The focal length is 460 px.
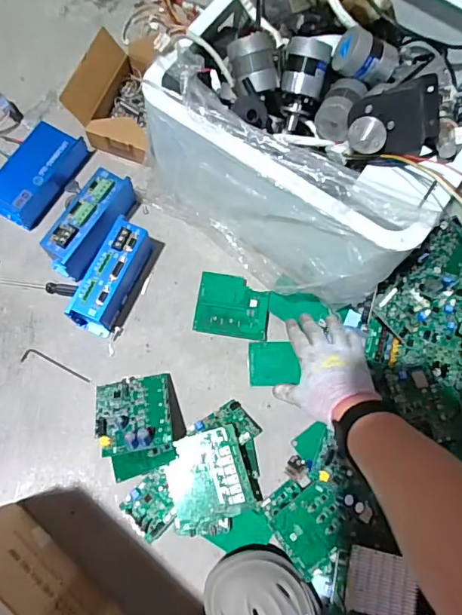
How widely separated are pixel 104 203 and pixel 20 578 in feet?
1.525

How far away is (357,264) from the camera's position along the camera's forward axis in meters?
0.549

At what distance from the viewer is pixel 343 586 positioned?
0.565 meters

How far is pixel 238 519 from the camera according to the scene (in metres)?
0.589

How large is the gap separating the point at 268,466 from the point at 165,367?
202 millimetres

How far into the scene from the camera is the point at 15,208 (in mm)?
678

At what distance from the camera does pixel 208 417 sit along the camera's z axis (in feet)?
2.091

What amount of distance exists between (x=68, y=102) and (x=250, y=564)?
694 mm

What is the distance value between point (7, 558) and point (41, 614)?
0.067 meters

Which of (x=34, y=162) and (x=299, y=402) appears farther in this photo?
(x=34, y=162)

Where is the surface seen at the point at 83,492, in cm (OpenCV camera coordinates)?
(-19.9, 25.0, 61.6)

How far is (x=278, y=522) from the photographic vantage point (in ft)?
1.930

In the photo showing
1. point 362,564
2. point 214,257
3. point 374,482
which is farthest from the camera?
point 214,257

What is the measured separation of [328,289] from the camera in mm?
600

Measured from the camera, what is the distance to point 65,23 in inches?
32.33

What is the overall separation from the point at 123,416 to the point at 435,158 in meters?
0.522

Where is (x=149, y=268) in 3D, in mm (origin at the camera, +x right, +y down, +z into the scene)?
(-126, -60, 705)

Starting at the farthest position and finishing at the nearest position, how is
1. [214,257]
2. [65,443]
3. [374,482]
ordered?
[214,257]
[65,443]
[374,482]

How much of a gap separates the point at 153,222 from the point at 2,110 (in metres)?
0.306

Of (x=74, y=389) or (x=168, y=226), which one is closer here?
(x=74, y=389)

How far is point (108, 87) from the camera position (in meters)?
0.734

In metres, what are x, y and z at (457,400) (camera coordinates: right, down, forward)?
(0.290, 0.120, 0.586)

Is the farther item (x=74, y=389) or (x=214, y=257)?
(x=214, y=257)
